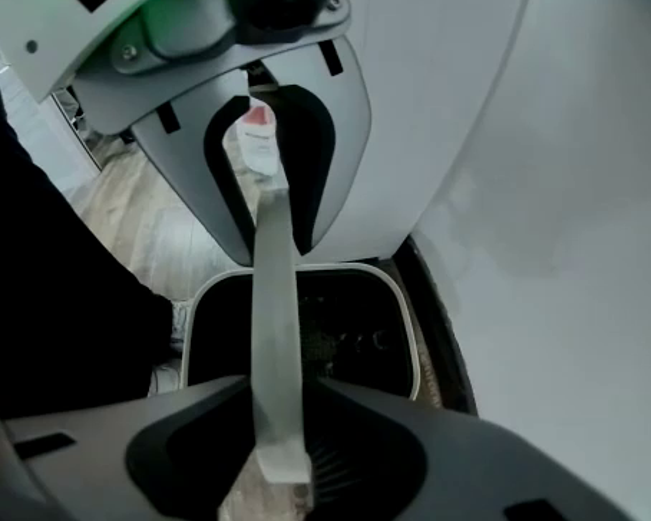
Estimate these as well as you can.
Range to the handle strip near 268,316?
around 9 centimeters
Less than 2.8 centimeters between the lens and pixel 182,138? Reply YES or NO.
NO
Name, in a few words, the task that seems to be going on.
Dropping a pale strip into a bin
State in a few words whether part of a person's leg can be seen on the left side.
Yes, in dark trousers
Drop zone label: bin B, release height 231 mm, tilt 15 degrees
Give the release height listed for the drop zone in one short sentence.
The release height is 231 mm.
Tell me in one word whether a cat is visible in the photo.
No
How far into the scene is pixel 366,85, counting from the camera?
around 21 centimeters
